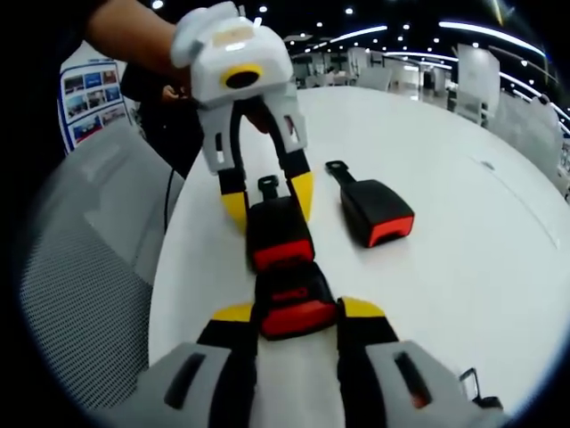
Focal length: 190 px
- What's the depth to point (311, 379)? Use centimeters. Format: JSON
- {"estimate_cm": 8.6}
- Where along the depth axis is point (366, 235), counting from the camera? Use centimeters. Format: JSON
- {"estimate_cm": 14.5}
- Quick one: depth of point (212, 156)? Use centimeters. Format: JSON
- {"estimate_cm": 14.7}
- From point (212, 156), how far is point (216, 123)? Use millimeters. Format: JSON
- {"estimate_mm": 29}
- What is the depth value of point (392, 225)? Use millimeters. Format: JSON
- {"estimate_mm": 137}
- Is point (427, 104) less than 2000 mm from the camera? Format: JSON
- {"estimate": true}
